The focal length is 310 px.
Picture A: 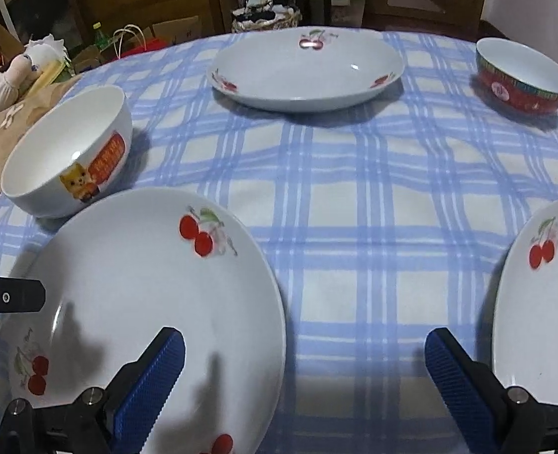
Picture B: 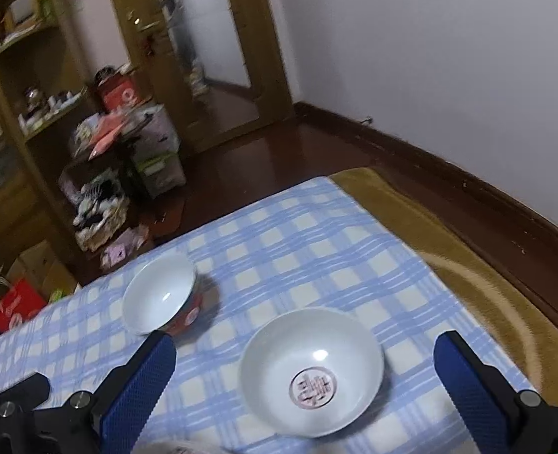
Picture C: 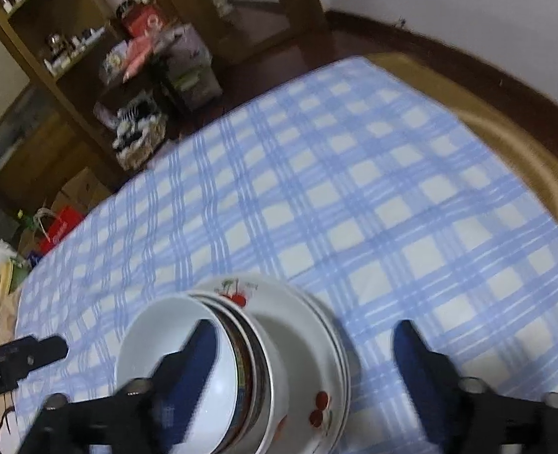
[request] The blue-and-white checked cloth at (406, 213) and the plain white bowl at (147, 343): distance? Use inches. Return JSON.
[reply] {"value_in": 9.6}
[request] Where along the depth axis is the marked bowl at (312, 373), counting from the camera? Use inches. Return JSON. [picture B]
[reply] {"value_in": 10.1}
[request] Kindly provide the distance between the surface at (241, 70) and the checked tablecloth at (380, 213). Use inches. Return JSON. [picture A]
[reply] {"value_in": 8.9}
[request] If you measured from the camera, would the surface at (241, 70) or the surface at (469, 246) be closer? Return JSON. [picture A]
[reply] {"value": "surface at (469, 246)"}
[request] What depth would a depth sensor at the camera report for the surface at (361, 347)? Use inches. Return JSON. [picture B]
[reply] {"value_in": 9.3}
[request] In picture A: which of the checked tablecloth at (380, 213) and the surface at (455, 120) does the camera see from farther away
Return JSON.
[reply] {"value": "surface at (455, 120)"}
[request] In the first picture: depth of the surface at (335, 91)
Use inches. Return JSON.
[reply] {"value_in": 10.3}
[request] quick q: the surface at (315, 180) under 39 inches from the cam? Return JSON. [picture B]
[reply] {"value": true}
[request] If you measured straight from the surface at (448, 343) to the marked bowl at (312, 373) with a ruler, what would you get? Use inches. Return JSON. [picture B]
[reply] {"value_in": 7.6}
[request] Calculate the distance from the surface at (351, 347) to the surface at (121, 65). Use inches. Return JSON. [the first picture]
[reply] {"value_in": 18.8}
